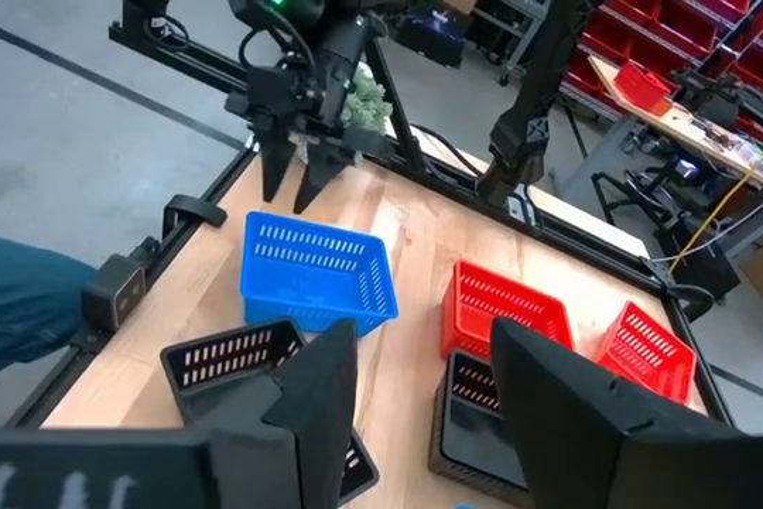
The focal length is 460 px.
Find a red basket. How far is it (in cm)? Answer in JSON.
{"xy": [642, 352], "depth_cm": 65.0}
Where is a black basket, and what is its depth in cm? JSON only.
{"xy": [209, 362], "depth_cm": 37.1}
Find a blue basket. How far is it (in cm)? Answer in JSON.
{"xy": [315, 266], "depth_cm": 52.2}
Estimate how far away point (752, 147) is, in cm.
262.1
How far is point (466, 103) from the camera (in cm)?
350.6
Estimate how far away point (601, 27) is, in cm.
395.6
